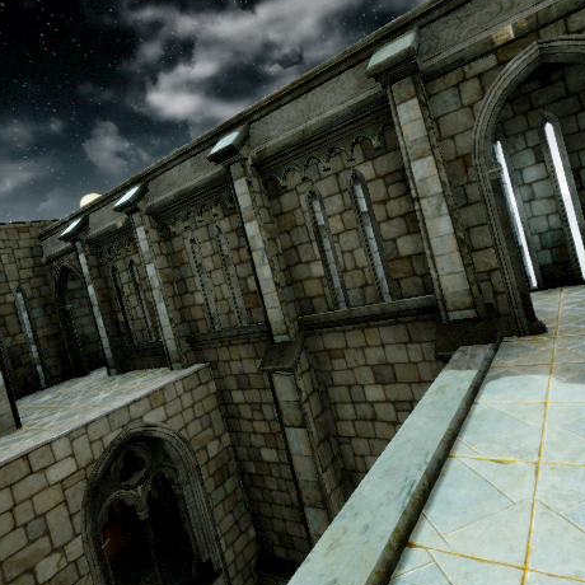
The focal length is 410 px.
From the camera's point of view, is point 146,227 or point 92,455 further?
point 146,227

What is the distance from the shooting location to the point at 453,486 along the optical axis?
320 centimetres

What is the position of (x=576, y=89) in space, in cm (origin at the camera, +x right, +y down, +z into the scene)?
(552, -396, 764)

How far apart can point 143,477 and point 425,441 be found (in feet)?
24.4

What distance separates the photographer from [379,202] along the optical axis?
724 cm

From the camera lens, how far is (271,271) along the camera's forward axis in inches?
330

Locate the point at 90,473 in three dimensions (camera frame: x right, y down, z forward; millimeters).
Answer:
(-3840, 3423, 8012)

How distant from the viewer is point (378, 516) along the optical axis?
2.95 m

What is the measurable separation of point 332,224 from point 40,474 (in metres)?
6.90

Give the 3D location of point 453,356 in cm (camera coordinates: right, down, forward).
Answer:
(228, 89, 583)

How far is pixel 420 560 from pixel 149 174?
1008 cm

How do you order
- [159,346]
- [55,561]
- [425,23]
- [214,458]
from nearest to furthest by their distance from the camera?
[425,23] → [55,561] → [214,458] → [159,346]

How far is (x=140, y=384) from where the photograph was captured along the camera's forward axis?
10.3 meters

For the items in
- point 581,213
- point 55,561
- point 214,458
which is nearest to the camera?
point 55,561

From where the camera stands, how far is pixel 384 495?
3172mm

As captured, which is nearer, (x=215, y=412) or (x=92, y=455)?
(x=92, y=455)

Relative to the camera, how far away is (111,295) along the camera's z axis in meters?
12.8

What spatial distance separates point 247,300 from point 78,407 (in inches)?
182

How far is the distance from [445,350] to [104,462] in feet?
22.3

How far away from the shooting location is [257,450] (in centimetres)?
1033

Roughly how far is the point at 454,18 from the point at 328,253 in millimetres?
4412

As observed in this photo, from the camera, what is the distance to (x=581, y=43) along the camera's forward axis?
4970 millimetres

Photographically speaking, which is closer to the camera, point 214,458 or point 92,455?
point 92,455
